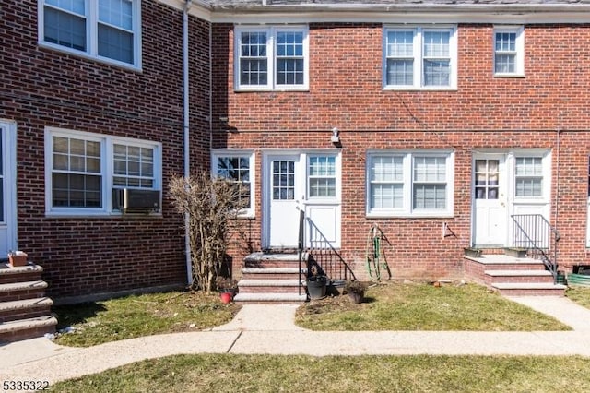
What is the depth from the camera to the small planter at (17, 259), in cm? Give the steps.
Edge pixels: (8, 258), (27, 258)
Real size across the view ~ 29.7 cm
Size in the image = 27 - 8 = 19 px
Focal length ~ 380 px
Distance from the camera = focal length * real size / size in the image = 380 * 29.7 / 19 = 594.0 cm
